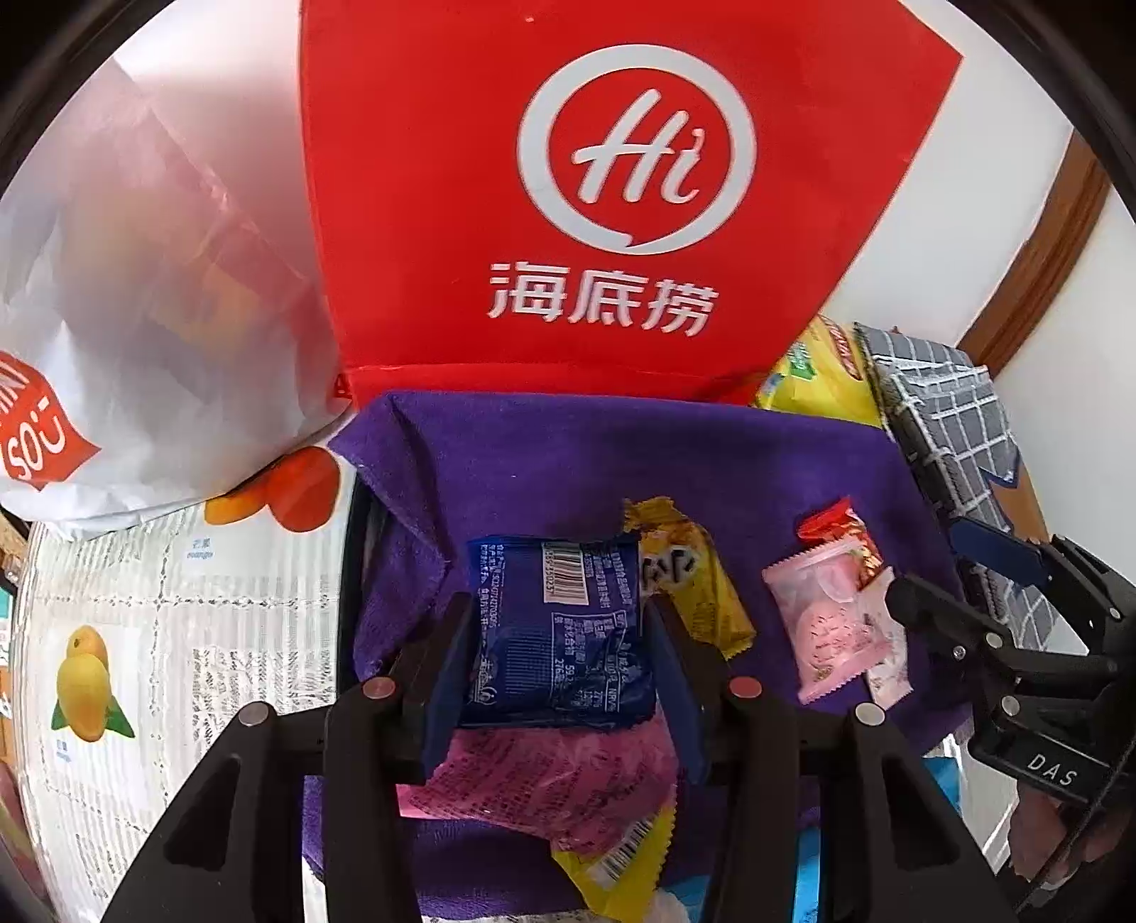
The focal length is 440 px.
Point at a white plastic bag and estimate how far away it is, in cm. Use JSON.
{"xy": [219, 366], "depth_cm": 13.1}
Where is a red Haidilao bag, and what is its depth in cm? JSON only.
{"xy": [577, 197], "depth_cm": 12.5}
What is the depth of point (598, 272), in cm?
15.3
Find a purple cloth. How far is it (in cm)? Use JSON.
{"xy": [459, 469], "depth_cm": 20.2}
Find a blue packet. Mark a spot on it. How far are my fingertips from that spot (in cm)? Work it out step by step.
Where the fingertips would meet: at (559, 607), depth ≈ 13.1 cm
Blue packet: at (561, 658), depth ≈ 10.1 cm
Ahead = object depth - fingertip depth = 10.1 - 13.1 = -3.0 cm
Right of the fingertips ≈ 0.1 cm
Down from the fingertips ≈ 0.5 cm
Total distance = sqrt(ahead^2 + right^2 + down^2) = sqrt((-3.0)^2 + 0.1^2 + 0.5^2) = 3.0 cm
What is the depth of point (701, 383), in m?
0.211
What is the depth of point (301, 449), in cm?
20.3
